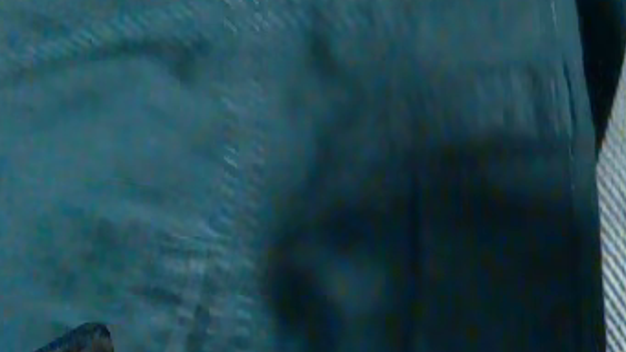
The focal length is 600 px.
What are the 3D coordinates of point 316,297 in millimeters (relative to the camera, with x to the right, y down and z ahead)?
(2, 31, 155)

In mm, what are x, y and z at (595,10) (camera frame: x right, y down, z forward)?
(72, -42, 143)

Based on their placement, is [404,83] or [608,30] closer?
[608,30]

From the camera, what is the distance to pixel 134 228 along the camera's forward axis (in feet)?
0.598

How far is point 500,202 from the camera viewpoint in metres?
0.143

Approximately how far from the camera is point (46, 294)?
0.186 m

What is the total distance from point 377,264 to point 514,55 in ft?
0.211

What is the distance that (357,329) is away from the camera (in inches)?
5.88

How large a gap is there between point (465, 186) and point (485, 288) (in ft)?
0.085

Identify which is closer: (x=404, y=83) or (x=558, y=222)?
(x=558, y=222)

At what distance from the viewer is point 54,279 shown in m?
0.187

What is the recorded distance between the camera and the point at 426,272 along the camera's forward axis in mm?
147

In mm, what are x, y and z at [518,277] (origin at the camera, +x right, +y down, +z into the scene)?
(49, 24, 137)

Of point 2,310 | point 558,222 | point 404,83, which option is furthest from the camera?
point 2,310

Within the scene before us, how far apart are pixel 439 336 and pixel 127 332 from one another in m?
0.087

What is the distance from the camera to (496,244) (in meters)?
0.141

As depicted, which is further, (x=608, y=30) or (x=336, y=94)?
(x=336, y=94)

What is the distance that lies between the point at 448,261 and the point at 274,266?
0.154ft

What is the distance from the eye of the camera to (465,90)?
0.152 m

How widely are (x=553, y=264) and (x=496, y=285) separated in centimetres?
1.4

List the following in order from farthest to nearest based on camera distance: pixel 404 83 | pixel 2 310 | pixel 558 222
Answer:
pixel 2 310
pixel 404 83
pixel 558 222

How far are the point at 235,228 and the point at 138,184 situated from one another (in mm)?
36

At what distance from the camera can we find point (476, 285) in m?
0.141
